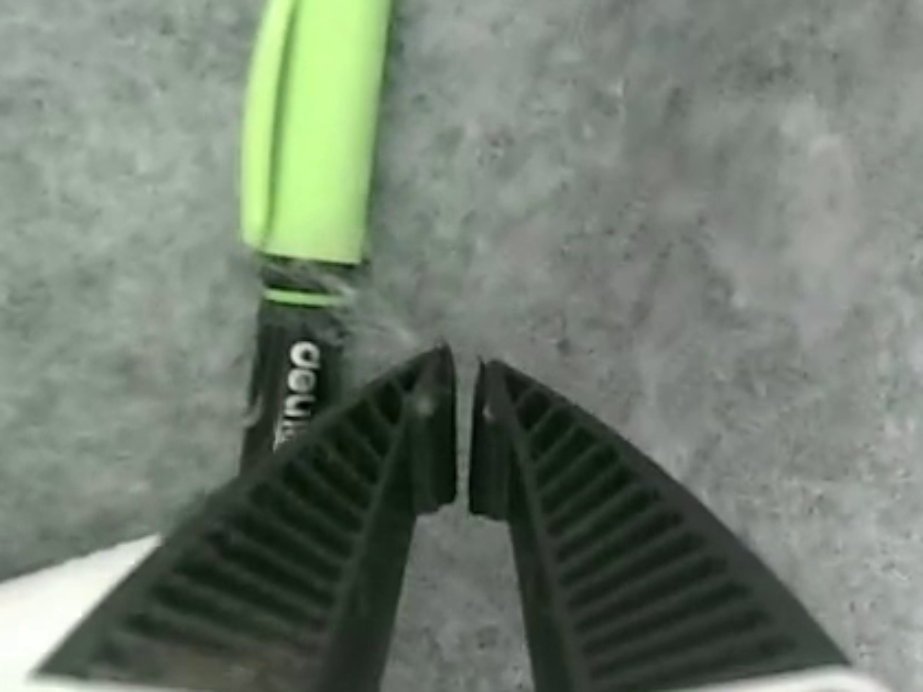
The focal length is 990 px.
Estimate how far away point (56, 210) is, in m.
0.12
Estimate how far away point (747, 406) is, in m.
0.14
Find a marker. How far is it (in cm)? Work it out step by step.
Position in the image: (324, 31)
Endpoints: (242, 189), (366, 202)
Apparent size = √((366 − 242)² + (202 − 189)²) = 125 px
Real size ≈ 1.5 cm
Distance = focal length × real size / apparent size = 990 × 1.5 / 125 = 11.9 cm
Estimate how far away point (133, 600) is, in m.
0.09
